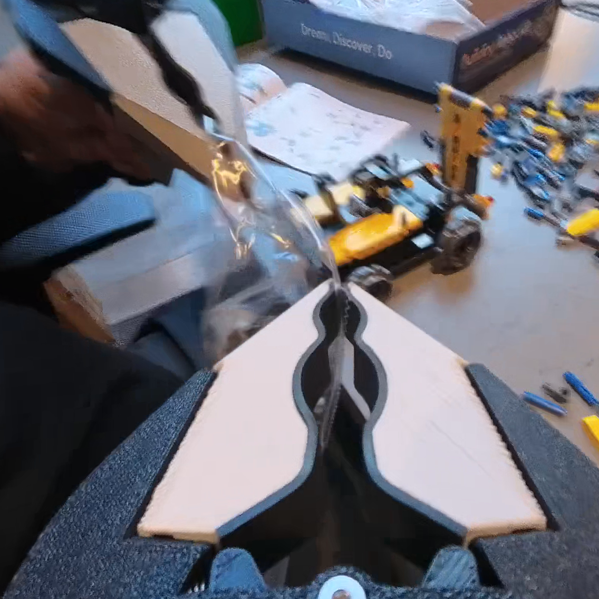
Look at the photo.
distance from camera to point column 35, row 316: 30.0 cm
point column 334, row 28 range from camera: 53.4 cm
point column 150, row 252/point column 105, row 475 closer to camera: point column 105, row 475
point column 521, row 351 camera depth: 25.5 cm
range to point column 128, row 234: 47.2 cm
